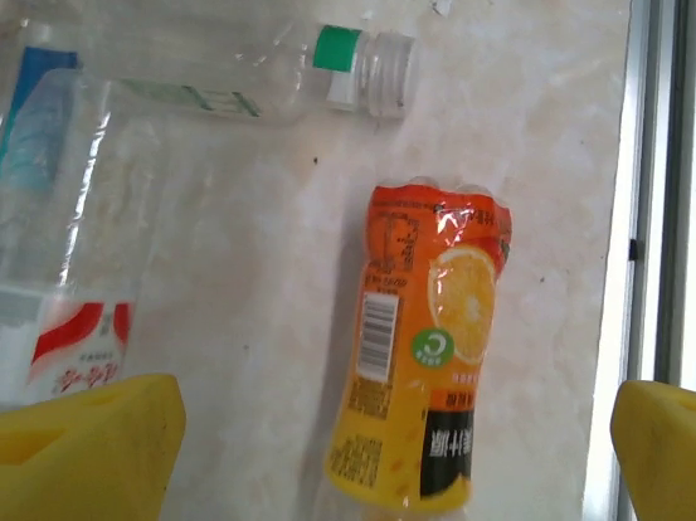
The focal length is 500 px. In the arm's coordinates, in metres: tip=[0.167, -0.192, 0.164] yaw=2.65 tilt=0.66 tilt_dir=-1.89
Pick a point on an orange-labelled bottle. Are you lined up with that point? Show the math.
Orange-labelled bottle: at (422, 358)
Where the gripper would land if it went straight down: (430, 362)
Offset right in the image ≈ -0.003 m
Offset up in the image ≈ 0.002 m
Image right, in the arm's axes = (cos(yaw), sin(yaw)) = (cos(2.65), sin(2.65)) = (-0.882, 0.472)
Image up, in the arm's axes = (-sin(yaw), cos(yaw)) = (-0.472, -0.882)
Move = offset right × image right + offset up × image up = -0.003 × (-0.882, 0.472) + 0.002 × (-0.472, -0.882) = (0.002, -0.003) m
Target = tip + move = (0.167, -0.192) + (0.002, -0.003) = (0.169, -0.195) m
Length of the move = √(0.002² + (-0.003)²) = 0.004 m
Lined up (within 0.02 m)? 0.004 < 0.02, so yes
